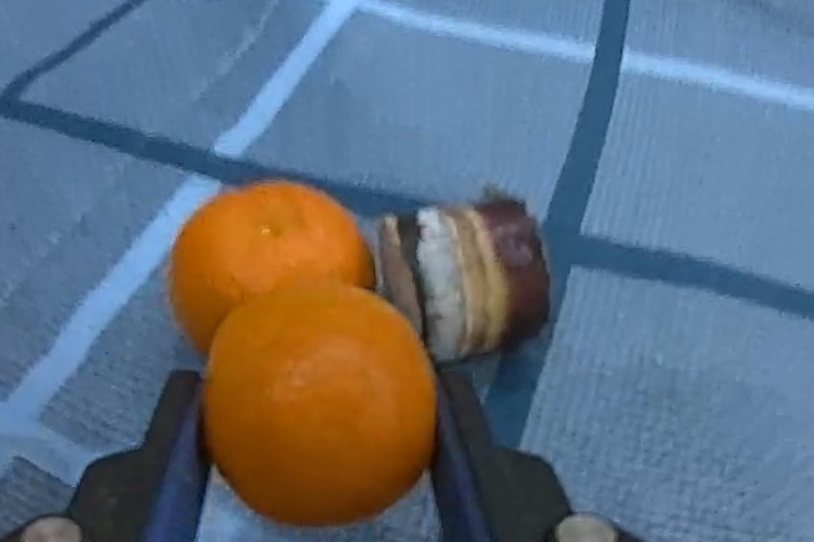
Is the orange at 318,391 more than 70 millimeters in width?
=> no
i need the depth for the orange at 318,391
(Unit: millimeters)
=> approx. 102 millimeters
Let me know the depth of the brown layered snack cake. (Unit: millimeters)
=> approx. 156 millimeters
